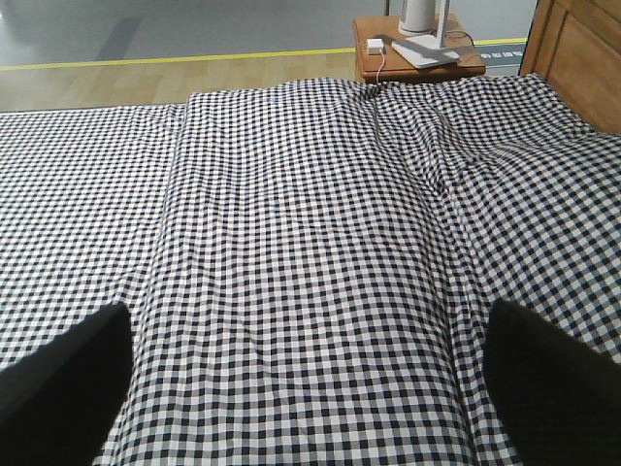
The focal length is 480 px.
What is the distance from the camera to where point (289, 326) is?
0.732m

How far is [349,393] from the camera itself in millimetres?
638

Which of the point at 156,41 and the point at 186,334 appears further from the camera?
the point at 156,41

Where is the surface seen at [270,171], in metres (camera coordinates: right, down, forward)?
(-0.098, -0.103, 1.064)

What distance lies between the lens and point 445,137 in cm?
115.4

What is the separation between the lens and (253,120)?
1.222 metres

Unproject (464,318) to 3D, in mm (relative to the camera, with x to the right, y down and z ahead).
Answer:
(243, 164, 788)

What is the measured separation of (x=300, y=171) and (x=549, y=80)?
0.809m

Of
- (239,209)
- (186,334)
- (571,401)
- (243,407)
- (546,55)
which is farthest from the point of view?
(546,55)

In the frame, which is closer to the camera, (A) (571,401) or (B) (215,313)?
(A) (571,401)

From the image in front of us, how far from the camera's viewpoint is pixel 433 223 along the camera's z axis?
3.082ft

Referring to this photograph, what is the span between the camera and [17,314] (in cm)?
88.8

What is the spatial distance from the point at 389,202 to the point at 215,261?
13.70 inches

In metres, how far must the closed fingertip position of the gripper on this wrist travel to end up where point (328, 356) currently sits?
0.587

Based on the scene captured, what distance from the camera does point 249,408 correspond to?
63.9 centimetres

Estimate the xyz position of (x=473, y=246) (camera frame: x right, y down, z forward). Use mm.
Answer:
(288, 52, 883)

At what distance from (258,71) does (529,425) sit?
2.762m

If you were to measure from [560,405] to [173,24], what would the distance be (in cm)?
361.4

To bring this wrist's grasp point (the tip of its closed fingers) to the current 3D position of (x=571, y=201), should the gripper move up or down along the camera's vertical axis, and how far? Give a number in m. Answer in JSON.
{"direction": "up", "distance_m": 0.057}

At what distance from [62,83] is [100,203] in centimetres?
197.1

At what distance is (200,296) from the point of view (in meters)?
0.807

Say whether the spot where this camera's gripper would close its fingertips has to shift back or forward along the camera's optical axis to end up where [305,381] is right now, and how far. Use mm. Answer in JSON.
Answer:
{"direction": "forward", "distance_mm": 538}

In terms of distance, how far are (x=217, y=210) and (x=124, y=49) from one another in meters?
2.502

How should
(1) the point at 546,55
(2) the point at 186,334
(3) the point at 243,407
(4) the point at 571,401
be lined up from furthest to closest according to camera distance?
(1) the point at 546,55 > (2) the point at 186,334 > (3) the point at 243,407 > (4) the point at 571,401

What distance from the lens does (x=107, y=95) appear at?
2.574m

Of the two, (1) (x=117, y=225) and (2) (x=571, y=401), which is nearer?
(2) (x=571, y=401)

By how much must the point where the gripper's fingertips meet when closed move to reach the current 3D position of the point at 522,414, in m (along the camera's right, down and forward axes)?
(0.041, 0.009, -0.023)
